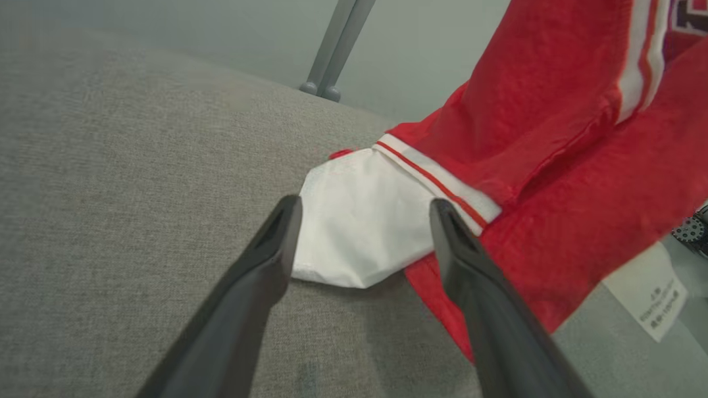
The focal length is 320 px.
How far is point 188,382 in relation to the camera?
2.11 inches

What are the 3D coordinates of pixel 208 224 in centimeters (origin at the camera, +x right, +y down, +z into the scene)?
(-8.1, 1.4, 18.1)

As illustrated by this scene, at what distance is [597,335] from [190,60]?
0.462 metres

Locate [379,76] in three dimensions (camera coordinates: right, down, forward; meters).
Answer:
(0.059, -0.277, 0.717)

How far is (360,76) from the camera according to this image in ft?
2.318

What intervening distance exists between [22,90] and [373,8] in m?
0.573

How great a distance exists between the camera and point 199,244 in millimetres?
171

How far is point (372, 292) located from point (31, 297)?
0.160 meters

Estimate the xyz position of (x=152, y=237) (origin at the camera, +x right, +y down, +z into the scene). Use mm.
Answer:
(-102, 19, 162)

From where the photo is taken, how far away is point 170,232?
0.167m

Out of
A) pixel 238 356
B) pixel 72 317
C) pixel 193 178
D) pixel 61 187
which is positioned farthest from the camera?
pixel 193 178

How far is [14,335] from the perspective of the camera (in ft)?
0.374

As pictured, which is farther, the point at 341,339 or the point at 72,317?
the point at 341,339

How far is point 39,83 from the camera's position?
0.639 feet

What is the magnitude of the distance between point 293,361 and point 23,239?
13.1 centimetres

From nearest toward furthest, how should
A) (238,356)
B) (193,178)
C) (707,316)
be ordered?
(238,356)
(193,178)
(707,316)

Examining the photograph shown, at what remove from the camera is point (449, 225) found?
88 millimetres

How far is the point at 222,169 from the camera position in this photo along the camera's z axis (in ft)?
0.699

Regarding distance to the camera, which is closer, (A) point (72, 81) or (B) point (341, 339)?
(B) point (341, 339)

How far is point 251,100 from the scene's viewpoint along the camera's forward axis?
0.295 meters

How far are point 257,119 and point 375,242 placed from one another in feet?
0.517

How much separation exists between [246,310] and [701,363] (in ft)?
1.887

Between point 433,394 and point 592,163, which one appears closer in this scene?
point 592,163
